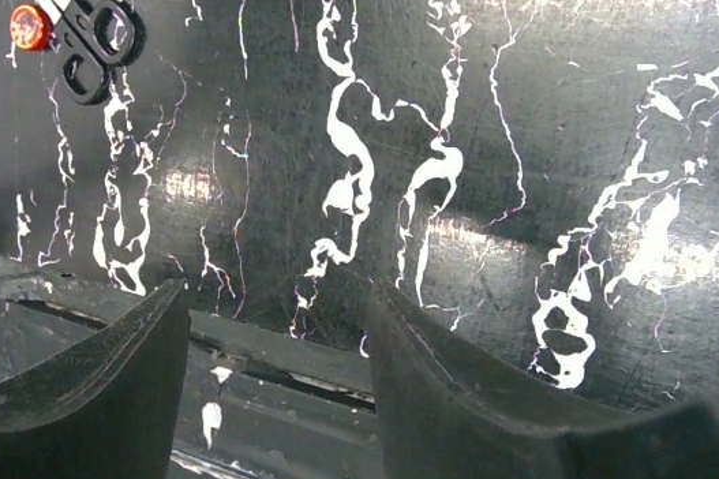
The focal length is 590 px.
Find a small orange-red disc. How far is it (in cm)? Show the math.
Location: (27, 22)
Edge pixels: (30, 4), (30, 49)
Apparent span = 49 - 4 = 45 px
True span ≈ 2.5 cm
Depth = focal length × true span / apparent span = 590 × 2.5 / 45 = 32.8 cm
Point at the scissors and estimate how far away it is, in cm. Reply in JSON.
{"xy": [96, 56], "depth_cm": 32.6}
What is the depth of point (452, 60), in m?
0.252
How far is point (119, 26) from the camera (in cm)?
32.0
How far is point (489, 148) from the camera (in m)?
0.253
